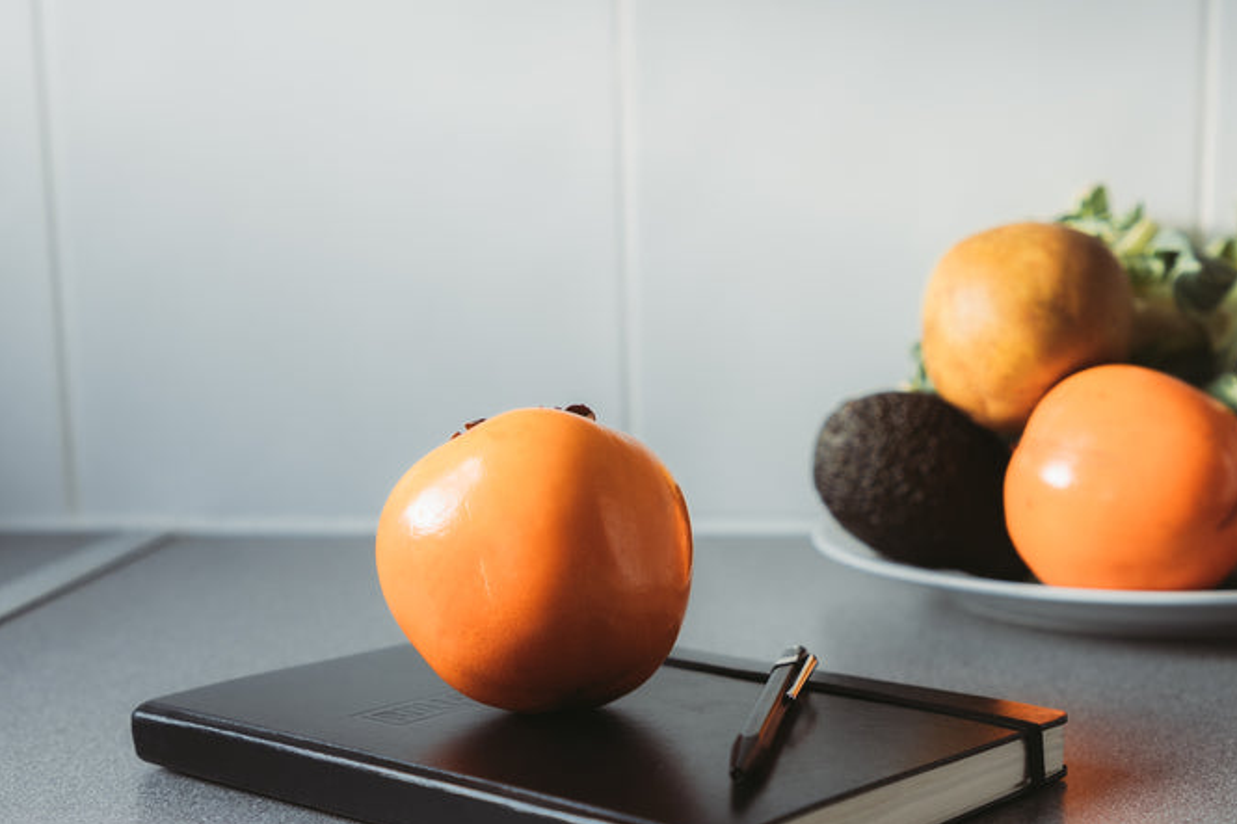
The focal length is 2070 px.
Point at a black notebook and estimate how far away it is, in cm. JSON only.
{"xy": [609, 765], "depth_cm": 48.6}
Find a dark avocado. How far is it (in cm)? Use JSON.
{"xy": [917, 482], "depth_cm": 69.2}
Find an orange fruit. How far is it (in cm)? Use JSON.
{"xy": [538, 558], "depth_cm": 49.8}
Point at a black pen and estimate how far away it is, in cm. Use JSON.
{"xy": [771, 709], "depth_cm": 50.9}
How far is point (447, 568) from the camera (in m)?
0.50
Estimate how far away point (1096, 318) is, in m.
0.70
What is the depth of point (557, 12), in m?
0.86
